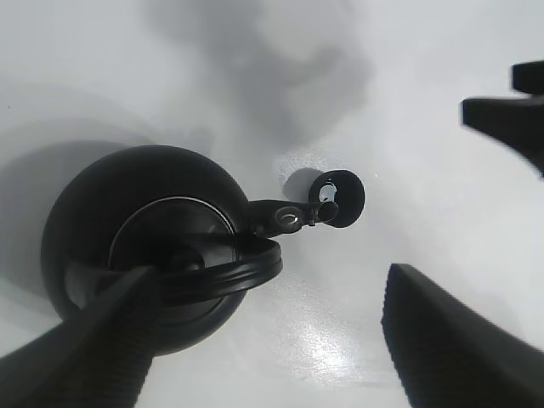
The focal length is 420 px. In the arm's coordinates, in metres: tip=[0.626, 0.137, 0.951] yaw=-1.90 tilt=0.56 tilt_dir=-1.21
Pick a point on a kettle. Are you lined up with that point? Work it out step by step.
Kettle: pixel (161, 207)
Spot straight below the gripper: (167, 238)
Error right in the image ~ -0.003 m
Error up in the image ~ 0.017 m
Image right, in the arm's axes = (cos(yaw), sin(yaw)) = (cos(-1.90), sin(-1.90)) = (-0.323, -0.946)
Image up, in the arm's axes = (-sin(yaw), cos(yaw)) = (0.946, -0.323)
Move = error right * image right + error up * image up = -0.003 * (-0.323, -0.946) + 0.017 * (0.946, -0.323) = (0.017, -0.003) m
Target = tip + move = (0.626, 0.137) + (0.017, -0.003) = (0.643, 0.134) m
Length of the move = sqrt(0.017**2 + (-0.003)**2) = 0.017 m
Lined up (within 0.02 m)? 0.017 < 0.02, so yes
